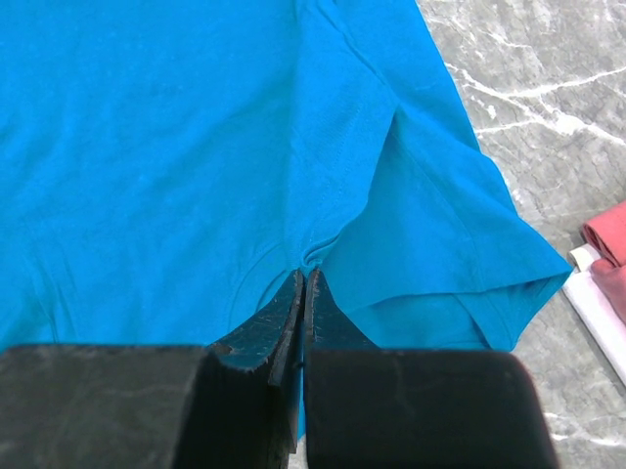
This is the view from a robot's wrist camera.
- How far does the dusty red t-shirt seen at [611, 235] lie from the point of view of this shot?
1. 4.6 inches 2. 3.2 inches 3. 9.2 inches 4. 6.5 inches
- 3.
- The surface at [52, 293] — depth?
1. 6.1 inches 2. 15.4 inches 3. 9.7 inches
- 3.
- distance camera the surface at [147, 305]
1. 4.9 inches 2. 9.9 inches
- 2.
